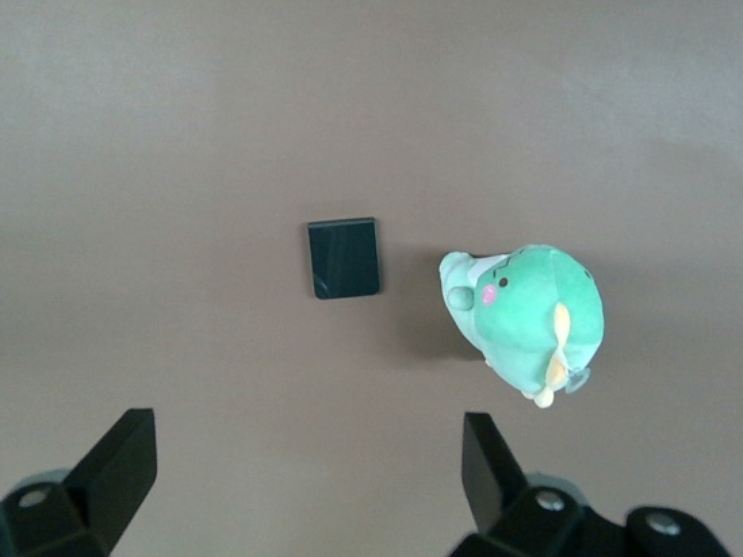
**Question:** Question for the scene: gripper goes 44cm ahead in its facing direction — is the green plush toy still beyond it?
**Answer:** no

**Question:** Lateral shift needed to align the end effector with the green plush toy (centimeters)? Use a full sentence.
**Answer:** The arm's lateral step to align the jaws with the green plush toy is 15.3cm to the right.

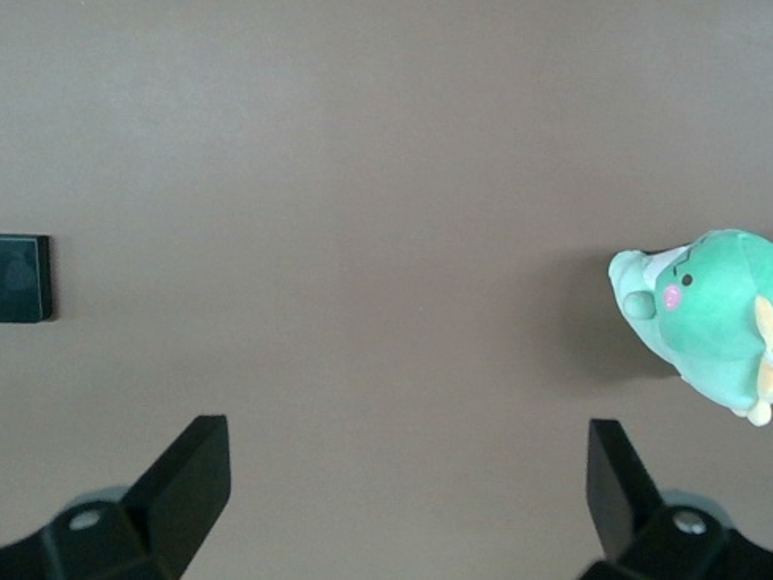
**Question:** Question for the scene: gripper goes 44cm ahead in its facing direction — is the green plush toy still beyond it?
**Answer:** no

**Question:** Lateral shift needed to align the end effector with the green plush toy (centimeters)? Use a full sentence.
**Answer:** The arm's lateral step to align the jaws with the green plush toy is 18.8cm to the right.

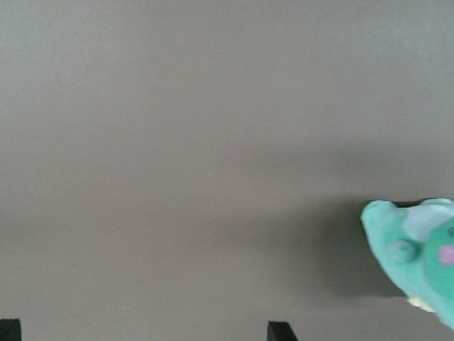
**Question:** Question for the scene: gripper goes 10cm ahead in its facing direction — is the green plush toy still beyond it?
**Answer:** yes

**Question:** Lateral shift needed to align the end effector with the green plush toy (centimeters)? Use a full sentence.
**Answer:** The arm's lateral step to align the jaws with the green plush toy is 24.3cm to the right.

